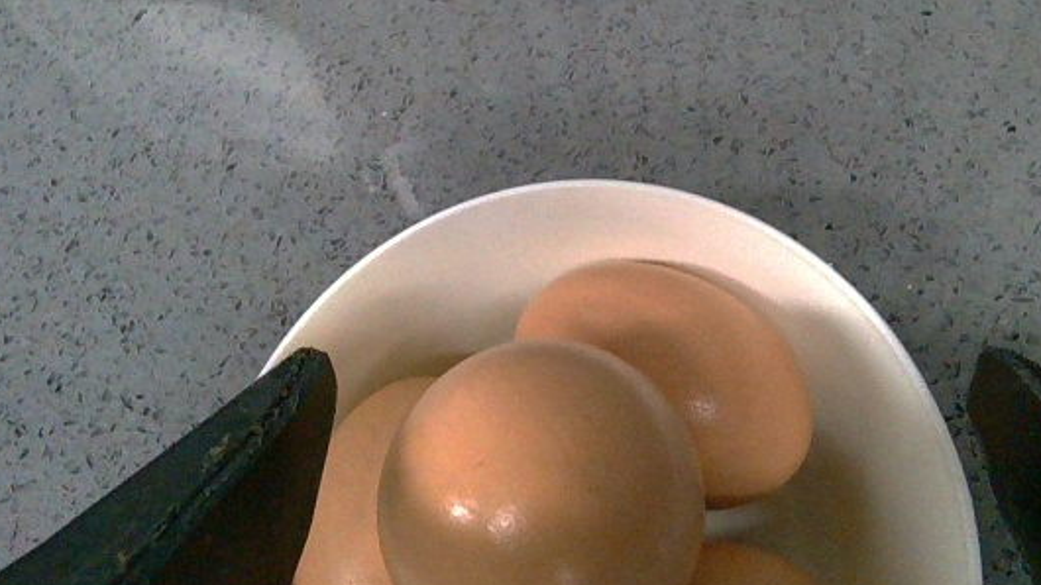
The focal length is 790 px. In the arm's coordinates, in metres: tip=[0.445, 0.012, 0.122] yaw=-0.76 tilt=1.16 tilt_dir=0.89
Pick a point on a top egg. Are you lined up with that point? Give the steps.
Top egg: pixel (537, 503)
Spot straight below the gripper: (636, 371)
Gap right in the picture: about -0.010 m
Gap up in the picture: about -0.018 m
Picture right, in the arm's axes = (cos(yaw), sin(yaw)) = (cos(-0.76), sin(-0.76)) = (0.725, -0.689)
Picture up, in the arm's axes = (-sin(yaw), cos(yaw)) = (0.689, 0.725)
Move = gap right * picture right + gap up * picture up = -0.010 * (0.725, -0.689) + (-0.018) * (0.689, 0.725) = (-0.020, -0.006) m
New position = tip + move = (0.445, 0.012) + (-0.020, -0.006) = (0.425, 0.006) m
Distance to move = sqrt((-0.020)^2 + (-0.006)^2) = 0.021 m
Lined up (within 0.02 m)? 0.021 >= 0.02, so no
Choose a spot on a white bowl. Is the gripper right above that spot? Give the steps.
White bowl: pixel (888, 462)
Spot straight below the gripper: (636, 371)
Gap right in the picture: about 0.036 m
Gap up in the picture: about -0.003 m
Picture right, in the arm's axes = (cos(yaw), sin(yaw)) = (cos(-0.76), sin(-0.76)) = (0.725, -0.689)
Picture up, in the arm's axes = (-sin(yaw), cos(yaw)) = (0.689, 0.725)
Move = gap right * picture right + gap up * picture up = 0.036 * (0.725, -0.689) + (-0.003) * (0.689, 0.725) = (0.024, -0.027) m
New position = tip + move = (0.445, 0.012) + (0.024, -0.027) = (0.469, -0.015) m
Distance to move = sqrt(0.024^2 + (-0.027)^2) = 0.036 m
Lined up (within 0.02 m)? 0.036 >= 0.02, so no
